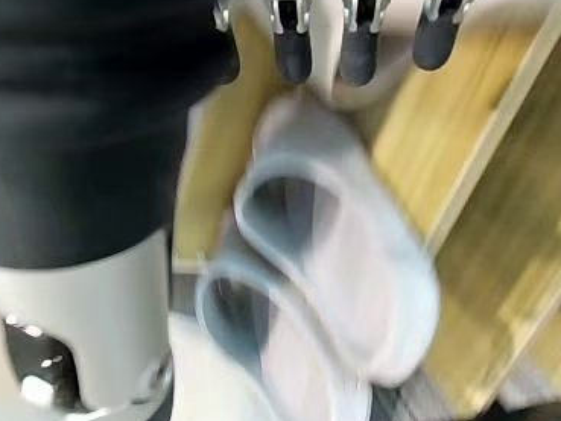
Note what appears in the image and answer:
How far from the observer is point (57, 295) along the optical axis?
0.201 ft

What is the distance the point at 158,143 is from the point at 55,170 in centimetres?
1.3

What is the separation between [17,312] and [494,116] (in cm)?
25.3

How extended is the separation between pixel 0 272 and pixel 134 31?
34 mm

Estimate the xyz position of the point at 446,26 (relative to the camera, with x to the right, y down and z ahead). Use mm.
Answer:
(52, -58, 147)

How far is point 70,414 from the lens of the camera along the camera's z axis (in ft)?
0.245

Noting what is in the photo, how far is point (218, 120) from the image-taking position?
0.427 metres

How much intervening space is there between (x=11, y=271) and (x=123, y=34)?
3.2 centimetres

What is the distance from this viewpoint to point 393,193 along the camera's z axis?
12.08 inches

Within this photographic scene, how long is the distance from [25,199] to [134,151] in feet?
0.043

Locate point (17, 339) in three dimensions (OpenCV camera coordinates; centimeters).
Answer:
(-3.5, 1.7, 6.6)

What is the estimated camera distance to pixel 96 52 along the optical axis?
0.050 m

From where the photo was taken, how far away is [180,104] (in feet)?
0.196

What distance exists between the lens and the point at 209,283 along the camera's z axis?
36.7 centimetres

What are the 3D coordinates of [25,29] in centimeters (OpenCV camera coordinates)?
(-2.5, -1.8, 4.6)

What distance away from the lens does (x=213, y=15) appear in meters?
0.063

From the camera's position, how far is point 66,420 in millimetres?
75
